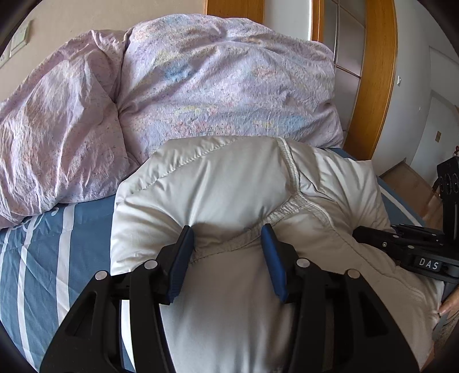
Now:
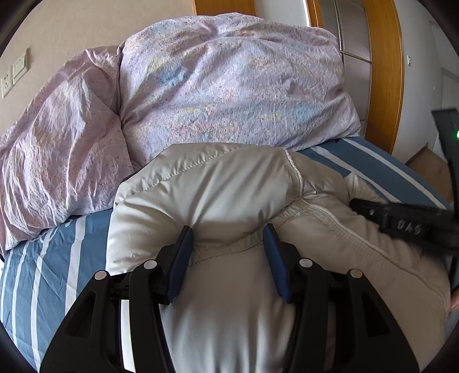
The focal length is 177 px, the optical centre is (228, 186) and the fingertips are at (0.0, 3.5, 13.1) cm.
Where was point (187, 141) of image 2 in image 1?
[185, 137]
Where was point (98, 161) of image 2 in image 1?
[94, 149]
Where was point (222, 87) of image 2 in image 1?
[224, 90]
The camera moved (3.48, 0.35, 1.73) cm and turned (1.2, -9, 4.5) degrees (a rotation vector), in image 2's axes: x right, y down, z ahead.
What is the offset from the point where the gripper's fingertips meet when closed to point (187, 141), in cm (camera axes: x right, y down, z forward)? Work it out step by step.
Match in image 1: (185, 137)
Lens distortion: small
With the camera's turn undone = (185, 137) rotated by (-1.2, 9, -4.5) degrees = (210, 145)
Parallax in x = 210 - 187 = 23 px
Pixels from centre = 210 - 228 = -18 px
Depth = (focal length * move right - pixels from centre * move ahead) / parallax = (177 * 3.48 - (-18) * 1.73) / 23 = (615.96 - (-31.14)) / 23 = 647.1 / 23 = 28.1 cm
Right of the camera ≈ -6.9 cm
Down from the camera ≈ -7.5 cm
From the fingertips = (right, down, depth) - fingertips = (-6.9, -7.5, 28.1) - (0.0, 3.5, 13.1) = (-6.9, -11.0, 15.0) cm
Between the fingers? no
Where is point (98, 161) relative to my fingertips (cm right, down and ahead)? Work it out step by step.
Match in image 1: (94, 149)
Lens distortion: large, but it mostly cancels out here
With the camera's turn undone = (94, 149) rotated by (-1.2, 9, -4.5) degrees = (132, 165)
Parallax in x = 132 - 98 = 34 px
Pixels from centre = 132 - 228 = -96 px
Depth = (focal length * move right - pixels from centre * move ahead) / parallax = (177 * 3.48 - (-96) * 1.73) / 34 = (615.96 - (-166.08)) / 34 = 782.04 / 34 = 23.0 cm
Right of the camera ≈ -21.4 cm
Down from the camera ≈ -4.2 cm
From the fingertips = (right, down, depth) - fingertips = (-21.4, -4.2, 23.0) - (0.0, 3.5, 13.1) = (-21.4, -7.7, 9.9) cm
Between the fingers? no
